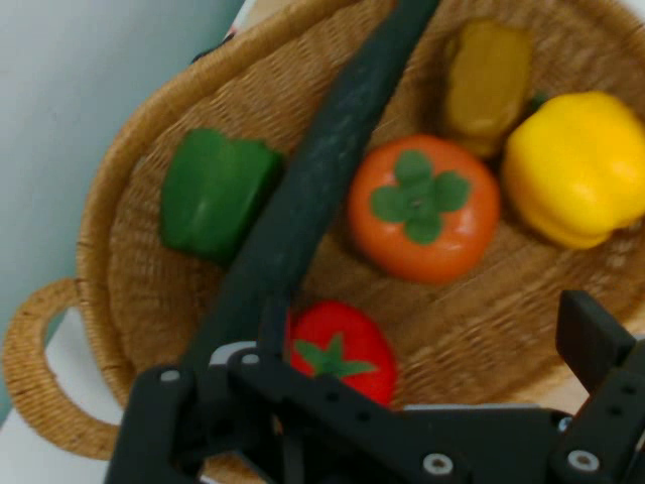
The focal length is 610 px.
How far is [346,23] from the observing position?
38.9 centimetres

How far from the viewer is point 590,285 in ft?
1.195

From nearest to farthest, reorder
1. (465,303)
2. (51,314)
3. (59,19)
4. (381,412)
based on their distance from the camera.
1. (381,412)
2. (51,314)
3. (465,303)
4. (59,19)

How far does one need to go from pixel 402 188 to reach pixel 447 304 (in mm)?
92

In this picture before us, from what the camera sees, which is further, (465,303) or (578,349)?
(465,303)

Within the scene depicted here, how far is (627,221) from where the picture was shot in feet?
1.101

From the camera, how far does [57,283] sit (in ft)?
1.107

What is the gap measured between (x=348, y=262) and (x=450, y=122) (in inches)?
4.32

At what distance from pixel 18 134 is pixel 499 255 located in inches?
16.36

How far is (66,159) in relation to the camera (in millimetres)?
582

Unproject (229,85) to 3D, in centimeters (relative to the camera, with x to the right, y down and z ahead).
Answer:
(-5.8, -9.7, 37.9)

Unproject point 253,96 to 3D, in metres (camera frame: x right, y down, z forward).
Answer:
(-0.044, -0.092, 0.389)

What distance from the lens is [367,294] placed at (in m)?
0.395

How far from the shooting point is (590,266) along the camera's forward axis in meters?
0.369

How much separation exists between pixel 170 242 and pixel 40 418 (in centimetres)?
11.4

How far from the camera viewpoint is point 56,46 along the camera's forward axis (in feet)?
1.741

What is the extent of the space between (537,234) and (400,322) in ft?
0.335

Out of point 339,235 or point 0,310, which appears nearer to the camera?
point 339,235

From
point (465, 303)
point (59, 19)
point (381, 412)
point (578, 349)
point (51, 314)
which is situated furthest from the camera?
point (59, 19)

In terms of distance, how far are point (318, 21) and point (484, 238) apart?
16.9cm

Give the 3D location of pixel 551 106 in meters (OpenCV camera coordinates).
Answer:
(0.129, -0.076, 0.347)

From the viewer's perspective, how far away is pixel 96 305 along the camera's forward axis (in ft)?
1.143

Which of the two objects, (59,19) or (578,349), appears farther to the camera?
(59,19)
